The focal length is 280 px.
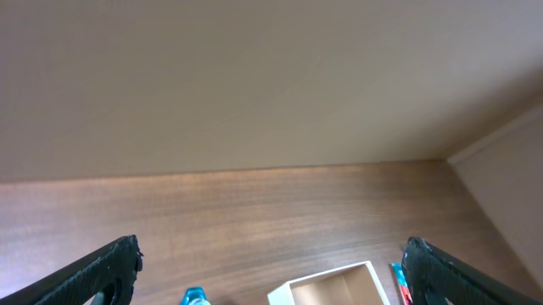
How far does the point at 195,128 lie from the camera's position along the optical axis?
503 millimetres

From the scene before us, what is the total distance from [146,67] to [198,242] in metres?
0.35

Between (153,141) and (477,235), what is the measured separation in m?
0.93

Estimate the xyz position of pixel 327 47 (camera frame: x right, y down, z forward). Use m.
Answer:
(0.085, -0.162, 0.420)

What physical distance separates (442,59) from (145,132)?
562mm

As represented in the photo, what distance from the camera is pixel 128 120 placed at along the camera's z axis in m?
0.44

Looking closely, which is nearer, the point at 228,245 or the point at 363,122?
the point at 228,245

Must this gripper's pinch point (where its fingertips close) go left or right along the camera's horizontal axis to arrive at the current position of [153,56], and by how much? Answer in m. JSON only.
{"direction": "left", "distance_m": 0.153}

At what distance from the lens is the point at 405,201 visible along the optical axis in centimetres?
80.3

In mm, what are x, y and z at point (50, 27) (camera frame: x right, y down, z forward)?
(-240, -136, 294)

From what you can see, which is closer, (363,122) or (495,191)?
(363,122)

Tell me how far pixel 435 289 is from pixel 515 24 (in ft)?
2.04

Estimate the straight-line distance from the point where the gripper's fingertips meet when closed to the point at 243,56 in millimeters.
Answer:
347

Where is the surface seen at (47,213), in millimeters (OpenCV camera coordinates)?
(-412, 110, 499)

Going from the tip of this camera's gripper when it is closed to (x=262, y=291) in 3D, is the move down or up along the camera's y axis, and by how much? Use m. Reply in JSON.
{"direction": "down", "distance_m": 0.235}

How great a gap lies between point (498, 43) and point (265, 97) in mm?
457

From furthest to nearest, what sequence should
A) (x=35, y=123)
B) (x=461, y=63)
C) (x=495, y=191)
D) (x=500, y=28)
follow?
(x=495, y=191) → (x=461, y=63) → (x=500, y=28) → (x=35, y=123)

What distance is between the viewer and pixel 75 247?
0.48 meters

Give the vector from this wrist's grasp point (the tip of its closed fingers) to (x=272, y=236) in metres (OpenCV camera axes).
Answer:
(0.002, 0.151, 0.513)

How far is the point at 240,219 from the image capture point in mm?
609

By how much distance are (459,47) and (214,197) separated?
571mm

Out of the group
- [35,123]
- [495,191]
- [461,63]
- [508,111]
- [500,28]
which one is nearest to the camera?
[35,123]

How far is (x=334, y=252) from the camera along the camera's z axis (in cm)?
63.2

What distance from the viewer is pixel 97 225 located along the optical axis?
0.51 metres

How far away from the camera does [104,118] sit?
1.398ft

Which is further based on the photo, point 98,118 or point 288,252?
point 288,252

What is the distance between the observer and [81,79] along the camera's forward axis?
0.36 metres
